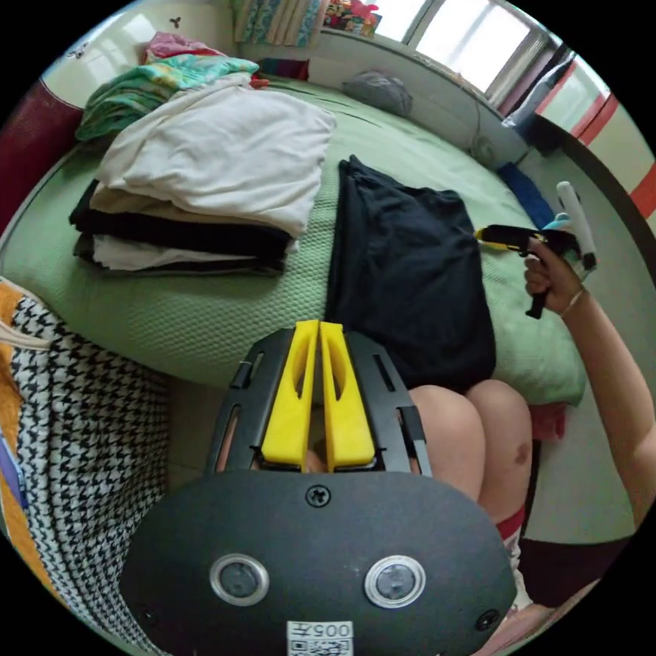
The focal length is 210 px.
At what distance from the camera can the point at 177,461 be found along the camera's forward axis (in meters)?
0.52

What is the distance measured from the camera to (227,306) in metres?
0.24

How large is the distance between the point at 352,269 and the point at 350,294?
0.135 feet

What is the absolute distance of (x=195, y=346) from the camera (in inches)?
9.13

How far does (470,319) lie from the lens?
35.3cm

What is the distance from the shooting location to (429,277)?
351mm

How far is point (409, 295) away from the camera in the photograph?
1.066 feet

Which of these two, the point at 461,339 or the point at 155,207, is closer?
the point at 155,207

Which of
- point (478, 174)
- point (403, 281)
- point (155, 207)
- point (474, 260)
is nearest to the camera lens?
point (155, 207)

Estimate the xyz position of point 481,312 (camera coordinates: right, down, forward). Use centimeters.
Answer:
(31.6, -3.4, 36.9)

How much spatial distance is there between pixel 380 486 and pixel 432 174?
0.83 metres

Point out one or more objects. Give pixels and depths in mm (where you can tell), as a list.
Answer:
- black-and-white houndstooth bag (85, 436)
- black t-shirt (410, 278): 335 mm

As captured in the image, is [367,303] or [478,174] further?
[478,174]

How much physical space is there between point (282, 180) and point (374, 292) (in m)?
0.20

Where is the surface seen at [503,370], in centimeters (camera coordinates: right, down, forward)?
(36.2, 8.2, 34.2)

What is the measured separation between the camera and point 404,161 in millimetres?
522

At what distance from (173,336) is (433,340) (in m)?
0.38

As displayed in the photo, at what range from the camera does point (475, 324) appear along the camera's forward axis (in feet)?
1.15
